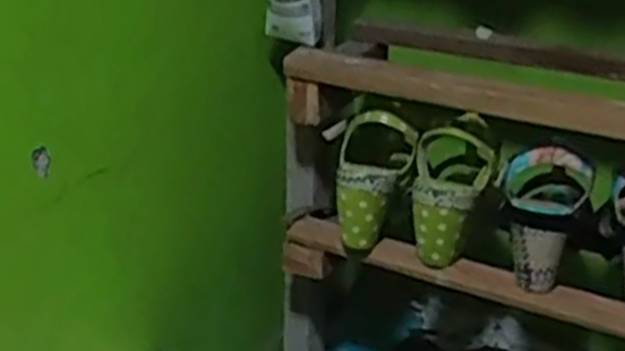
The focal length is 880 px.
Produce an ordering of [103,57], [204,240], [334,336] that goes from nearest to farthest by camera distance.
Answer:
[103,57] → [204,240] → [334,336]

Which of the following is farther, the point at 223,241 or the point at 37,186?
the point at 223,241

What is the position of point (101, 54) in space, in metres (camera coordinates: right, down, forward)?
(-0.188, -0.107, 0.776)

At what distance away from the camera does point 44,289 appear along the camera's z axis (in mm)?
760

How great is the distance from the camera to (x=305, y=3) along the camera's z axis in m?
0.922

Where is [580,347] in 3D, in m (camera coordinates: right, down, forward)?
(0.354, 0.227, 1.206)

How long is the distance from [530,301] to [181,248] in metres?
0.385

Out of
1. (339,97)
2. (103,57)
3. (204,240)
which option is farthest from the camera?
(204,240)

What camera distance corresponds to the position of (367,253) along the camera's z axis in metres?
0.956

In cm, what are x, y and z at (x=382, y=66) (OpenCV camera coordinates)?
(6.9, -10.9, 88.1)

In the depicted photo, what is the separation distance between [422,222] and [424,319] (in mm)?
415

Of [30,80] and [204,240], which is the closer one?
[30,80]

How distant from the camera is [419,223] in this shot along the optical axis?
0.900 metres

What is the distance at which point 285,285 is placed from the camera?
3.691 ft

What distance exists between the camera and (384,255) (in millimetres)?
950

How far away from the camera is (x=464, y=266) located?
0.908 m

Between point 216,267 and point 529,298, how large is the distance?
37.5 centimetres

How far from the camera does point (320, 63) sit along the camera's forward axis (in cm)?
90.2

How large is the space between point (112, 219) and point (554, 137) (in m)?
0.428

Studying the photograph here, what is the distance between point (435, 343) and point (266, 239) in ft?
0.926

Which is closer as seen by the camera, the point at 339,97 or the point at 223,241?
the point at 339,97

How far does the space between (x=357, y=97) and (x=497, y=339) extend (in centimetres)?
48.6

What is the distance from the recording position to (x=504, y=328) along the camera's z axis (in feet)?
4.026
